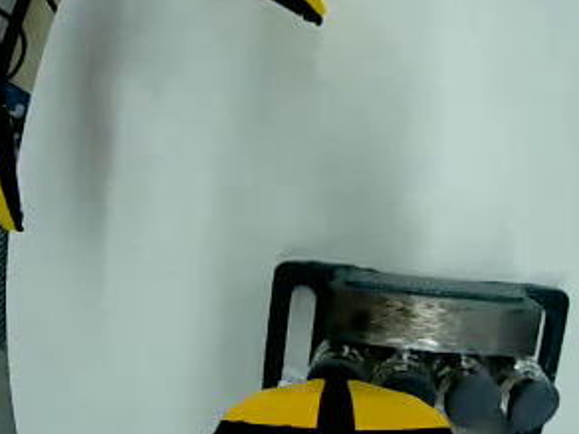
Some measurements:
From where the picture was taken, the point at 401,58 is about 18.5 cm away.
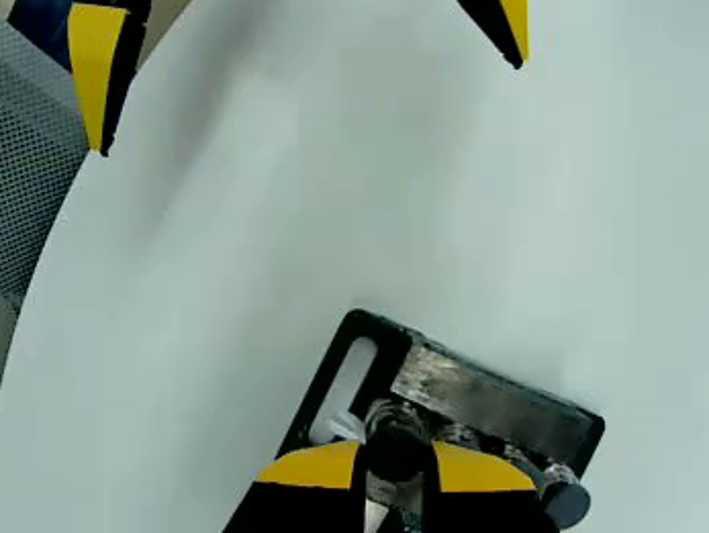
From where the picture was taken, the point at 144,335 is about 20.3 cm away.
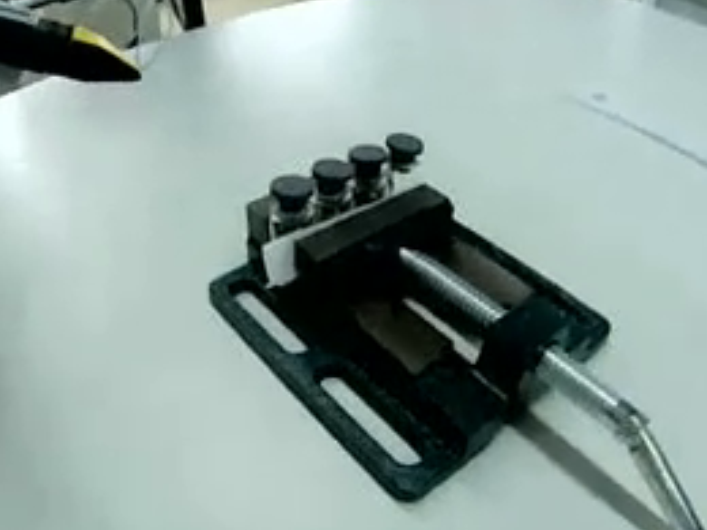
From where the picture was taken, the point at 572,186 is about 37.3 cm away.
